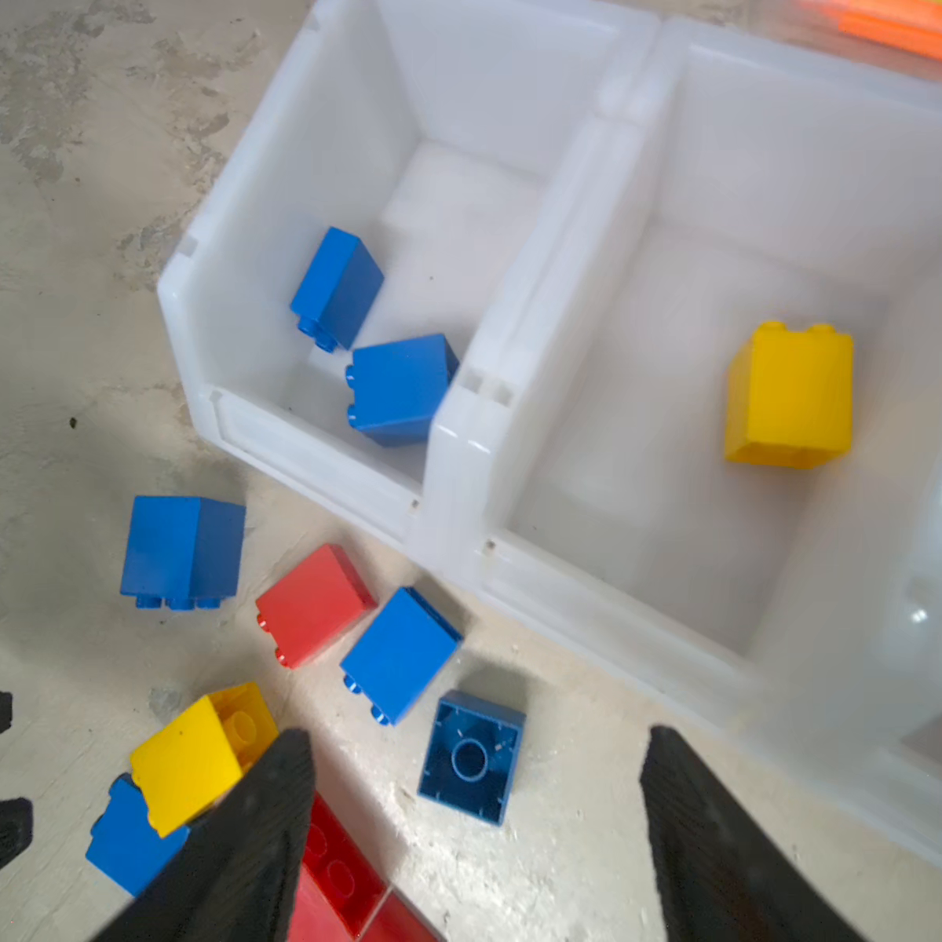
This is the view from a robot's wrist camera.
Q: Would a person facing the camera need to reach to their right to get the dark blue lego at <185, 538>?
Options: yes | no
A: yes
Q: To move the dark blue lego at <185, 538> away from the middle of the image, do I slide it right or left?
Options: left | right
A: left
